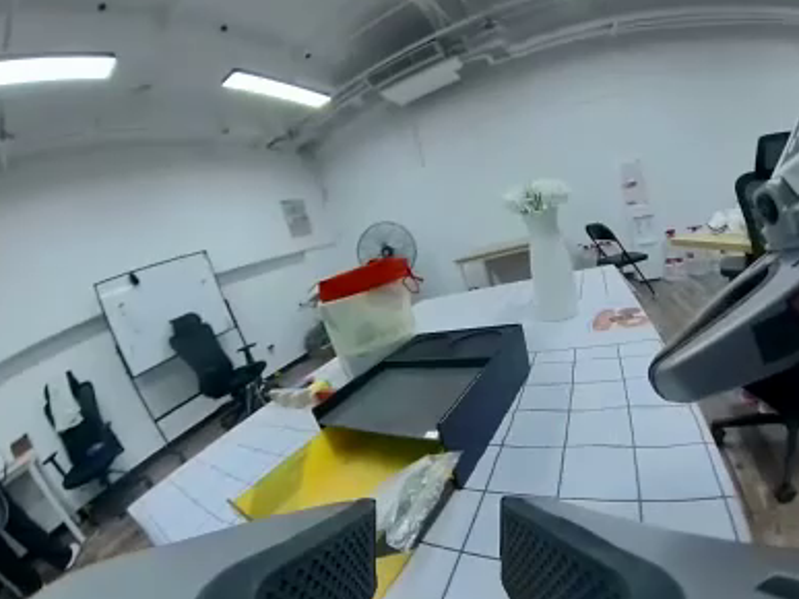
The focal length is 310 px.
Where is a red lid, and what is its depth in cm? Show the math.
Pixel: (387, 269)
Opposite edges: (320, 291), (406, 264)
Apparent size = sqrt((406 - 320)^2 + (291 - 264)^2) = 90 px
True size ≈ 16.6 cm
Distance = focal length * true size / apparent size = 310 * 16.6 / 90 = 57.2 cm
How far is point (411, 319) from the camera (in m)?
0.61
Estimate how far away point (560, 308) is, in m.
0.65
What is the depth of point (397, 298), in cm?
57.2
